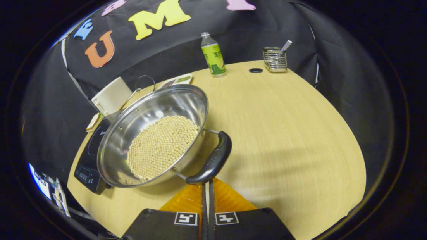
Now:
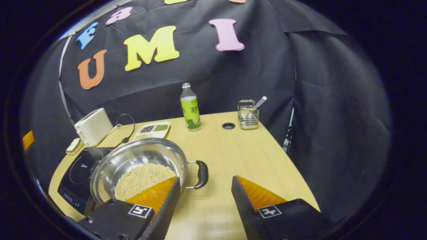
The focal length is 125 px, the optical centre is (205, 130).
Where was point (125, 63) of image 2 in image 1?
[135, 34]
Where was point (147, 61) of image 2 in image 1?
[158, 28]
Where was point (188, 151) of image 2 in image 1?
[215, 95]
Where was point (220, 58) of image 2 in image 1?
[234, 16]
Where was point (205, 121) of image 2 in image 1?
[231, 68]
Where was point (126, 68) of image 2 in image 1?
[137, 38]
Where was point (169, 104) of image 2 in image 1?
[189, 59]
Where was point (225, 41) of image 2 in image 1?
[235, 3]
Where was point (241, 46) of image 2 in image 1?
[252, 7]
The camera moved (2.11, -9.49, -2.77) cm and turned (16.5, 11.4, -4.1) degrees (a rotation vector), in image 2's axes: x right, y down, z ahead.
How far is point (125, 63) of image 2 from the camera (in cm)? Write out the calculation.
Match in image 1: (135, 34)
Lens distortion: too large to triangulate
Depth ≈ 57.0 cm
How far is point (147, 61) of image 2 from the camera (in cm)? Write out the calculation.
Match in image 1: (158, 28)
Lens distortion: too large to triangulate
Depth ≈ 59.7 cm
